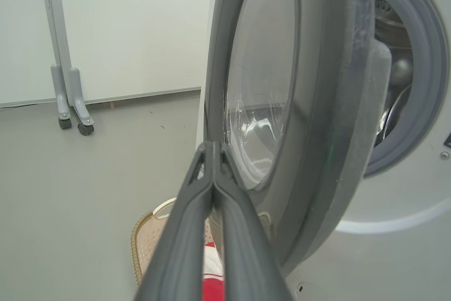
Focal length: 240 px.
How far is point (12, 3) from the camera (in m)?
0.949
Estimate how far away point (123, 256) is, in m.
0.583
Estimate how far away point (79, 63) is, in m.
1.103
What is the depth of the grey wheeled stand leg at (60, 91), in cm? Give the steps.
Physical span ~ 31.1 cm
Opposite edges: (56, 64), (66, 129)
Apparent span = sqrt((66 - 56)**2 + (129 - 64)**2) = 66 px
Depth = focal length * physical span / apparent span = 240 * 31.1 / 66 = 113.1 cm
